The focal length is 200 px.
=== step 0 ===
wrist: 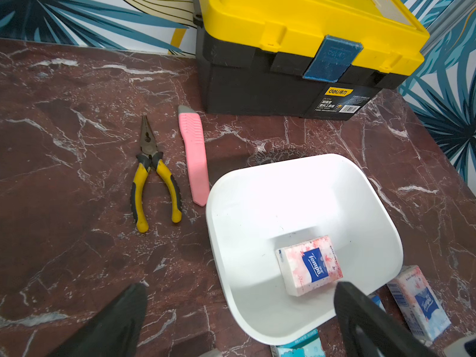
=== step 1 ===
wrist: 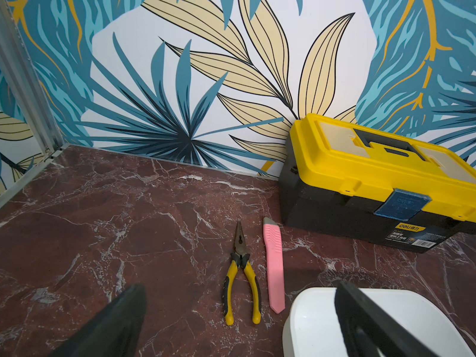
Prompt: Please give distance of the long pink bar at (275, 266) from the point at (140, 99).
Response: 41.0 centimeters.

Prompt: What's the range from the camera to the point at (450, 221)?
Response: 36.0 centimeters.

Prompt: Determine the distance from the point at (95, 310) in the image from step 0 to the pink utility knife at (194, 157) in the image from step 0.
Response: 19.2 centimeters.

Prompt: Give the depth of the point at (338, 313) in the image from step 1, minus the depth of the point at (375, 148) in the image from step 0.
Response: -35.3 centimeters.

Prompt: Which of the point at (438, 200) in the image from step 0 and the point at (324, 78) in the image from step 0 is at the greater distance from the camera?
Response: The point at (438, 200) in the image from step 0.

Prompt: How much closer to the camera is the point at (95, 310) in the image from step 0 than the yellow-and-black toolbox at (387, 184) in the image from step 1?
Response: 12.1 centimeters.

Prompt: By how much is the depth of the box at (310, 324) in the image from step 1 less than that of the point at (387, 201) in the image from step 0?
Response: 8.9 centimeters.

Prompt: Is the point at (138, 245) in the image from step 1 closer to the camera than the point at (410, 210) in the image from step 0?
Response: Yes.

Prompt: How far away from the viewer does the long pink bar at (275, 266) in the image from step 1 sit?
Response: 34.3 centimeters.

